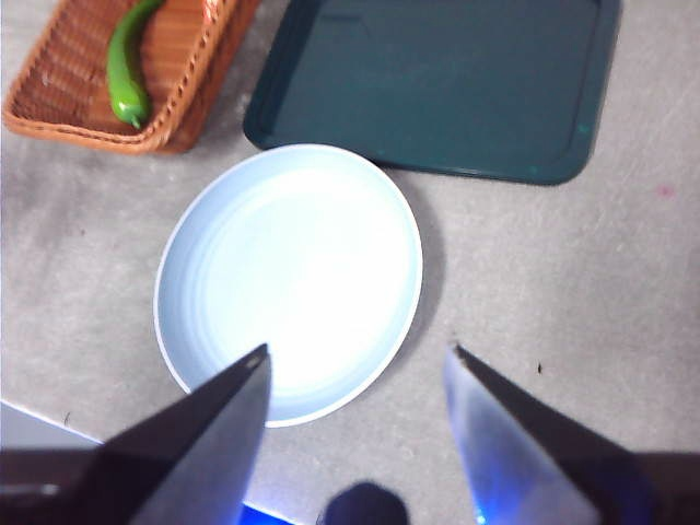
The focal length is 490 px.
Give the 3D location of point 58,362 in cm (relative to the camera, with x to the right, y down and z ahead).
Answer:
(-24.3, 8.2, 40.1)

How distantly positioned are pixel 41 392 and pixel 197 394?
381 mm

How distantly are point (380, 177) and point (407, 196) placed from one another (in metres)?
0.027

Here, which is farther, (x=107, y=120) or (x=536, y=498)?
(x=107, y=120)

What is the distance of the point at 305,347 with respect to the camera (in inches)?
13.38

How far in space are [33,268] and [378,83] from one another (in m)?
0.344

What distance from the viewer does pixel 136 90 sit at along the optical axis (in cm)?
42.4

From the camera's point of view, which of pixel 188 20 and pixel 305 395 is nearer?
pixel 305 395

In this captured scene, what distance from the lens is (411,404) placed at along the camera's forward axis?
307 mm

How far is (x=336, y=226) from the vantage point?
362mm

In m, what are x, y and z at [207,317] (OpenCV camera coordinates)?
(-0.114, 0.043, 0.372)

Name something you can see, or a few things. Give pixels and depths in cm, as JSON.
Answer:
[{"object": "blue plate", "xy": [290, 279], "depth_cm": 36.0}]

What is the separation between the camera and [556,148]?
32.5 centimetres

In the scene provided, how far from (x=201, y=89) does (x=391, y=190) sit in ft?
0.602

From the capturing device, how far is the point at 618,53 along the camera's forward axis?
337 millimetres

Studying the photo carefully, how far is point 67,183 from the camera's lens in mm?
463

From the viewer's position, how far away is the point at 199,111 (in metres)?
0.403
